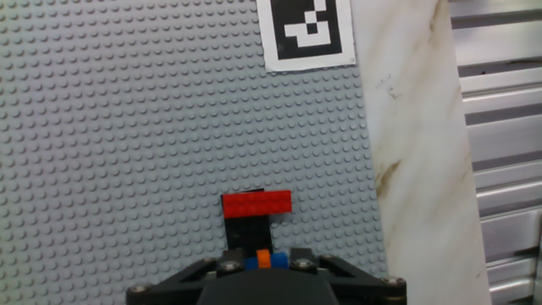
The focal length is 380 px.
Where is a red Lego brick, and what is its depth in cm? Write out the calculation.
Position in the image: (257, 203)
Endpoints: (222, 206), (291, 201)
Apparent size = √((291 - 222)² + (206 - 201)²) = 69 px
Physical size ≈ 4.8 cm
Distance from the camera = focal length × physical size / apparent size = 380 × 4.8 / 69 = 26.4 cm
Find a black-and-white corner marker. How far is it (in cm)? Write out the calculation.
Position in the image: (306, 25)
Endpoints: (261, 36), (352, 28)
Apparent size = √((352 - 261)² + (36 - 28)²) = 91 px
Physical size ≈ 7.0 cm
Distance from the camera = focal length × physical size / apparent size = 380 × 7.0 / 91 = 29.2 cm
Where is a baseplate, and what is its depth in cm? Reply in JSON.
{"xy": [153, 124], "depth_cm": 27.0}
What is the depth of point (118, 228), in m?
0.265
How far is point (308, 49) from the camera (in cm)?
28.8
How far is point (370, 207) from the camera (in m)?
0.298
